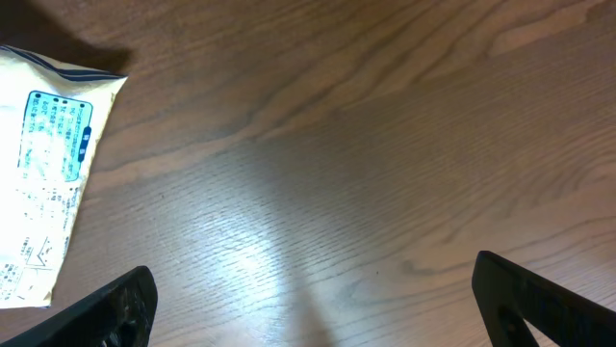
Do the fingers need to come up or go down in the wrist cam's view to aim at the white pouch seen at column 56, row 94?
up

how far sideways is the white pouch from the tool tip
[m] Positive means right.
-0.16

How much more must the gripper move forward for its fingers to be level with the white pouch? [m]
0.12

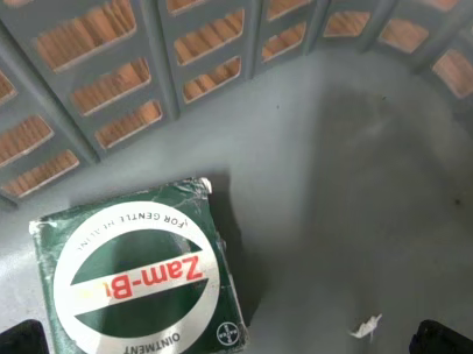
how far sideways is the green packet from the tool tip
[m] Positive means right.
-0.03

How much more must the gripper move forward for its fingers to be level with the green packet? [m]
0.03

